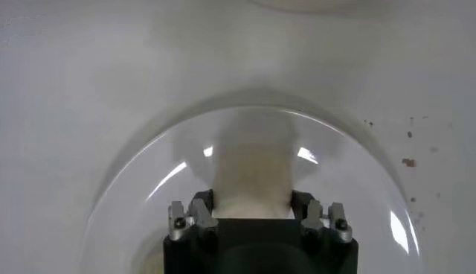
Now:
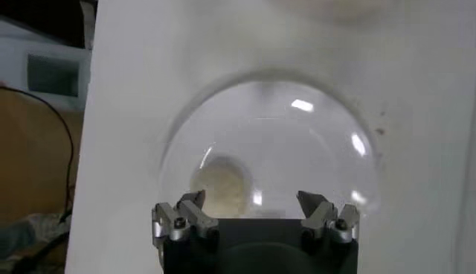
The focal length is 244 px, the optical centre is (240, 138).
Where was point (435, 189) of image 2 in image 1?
out of view
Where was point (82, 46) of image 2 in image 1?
hidden
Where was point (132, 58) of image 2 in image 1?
[28, 106]
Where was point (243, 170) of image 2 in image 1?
hidden
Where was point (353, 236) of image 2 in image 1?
on the gripper
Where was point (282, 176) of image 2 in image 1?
hidden
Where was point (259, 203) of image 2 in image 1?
out of view
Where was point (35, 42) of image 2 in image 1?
out of view
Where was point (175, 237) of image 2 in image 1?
on the gripper
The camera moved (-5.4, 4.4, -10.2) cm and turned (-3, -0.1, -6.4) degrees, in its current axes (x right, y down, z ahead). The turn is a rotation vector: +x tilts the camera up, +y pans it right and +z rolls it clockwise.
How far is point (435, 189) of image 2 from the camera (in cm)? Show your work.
Match in image 1: out of view, so can't triangulate
Depth by eye: about 36.8 cm
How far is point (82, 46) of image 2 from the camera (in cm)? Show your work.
Match in image 1: hidden, so can't triangulate
Depth by eye: about 80.4 cm
